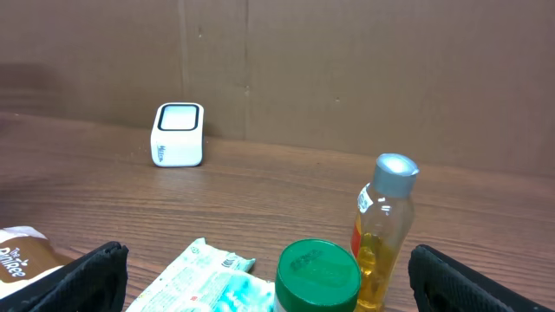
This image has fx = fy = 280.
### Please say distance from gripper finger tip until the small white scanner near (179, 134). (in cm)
44.8 cm away.

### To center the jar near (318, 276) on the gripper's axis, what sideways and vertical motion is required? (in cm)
It's 3.2 cm to the right and 9.7 cm down in the gripper's frame.

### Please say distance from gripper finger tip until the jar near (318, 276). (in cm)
12.9 cm away.

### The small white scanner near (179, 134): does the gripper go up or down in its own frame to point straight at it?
Go down.

